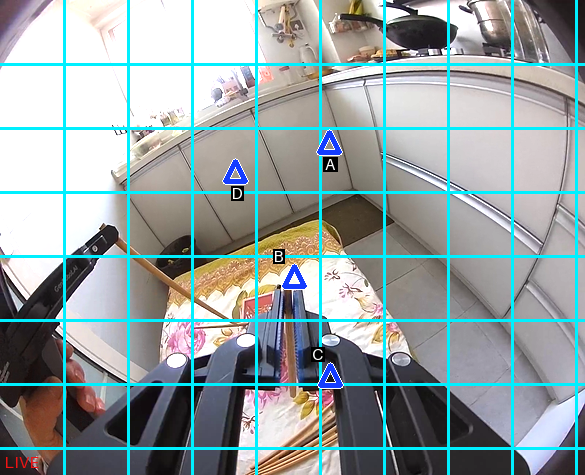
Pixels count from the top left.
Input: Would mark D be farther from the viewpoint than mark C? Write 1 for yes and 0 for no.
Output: 1
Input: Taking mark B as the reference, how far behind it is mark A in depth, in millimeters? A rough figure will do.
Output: 536 millimetres
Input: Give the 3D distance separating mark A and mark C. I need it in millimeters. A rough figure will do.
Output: 1271 millimetres
